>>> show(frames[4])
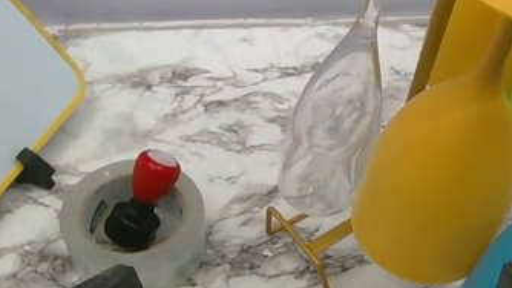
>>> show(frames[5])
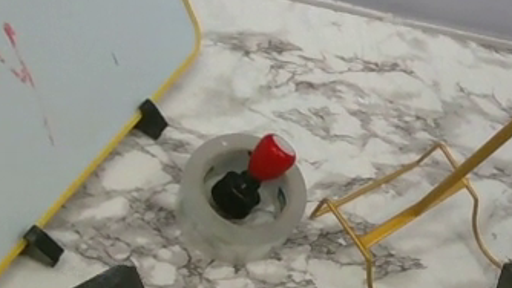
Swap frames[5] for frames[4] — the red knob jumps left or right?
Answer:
left
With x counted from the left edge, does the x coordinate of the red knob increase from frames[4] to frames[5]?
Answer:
yes
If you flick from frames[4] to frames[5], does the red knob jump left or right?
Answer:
right
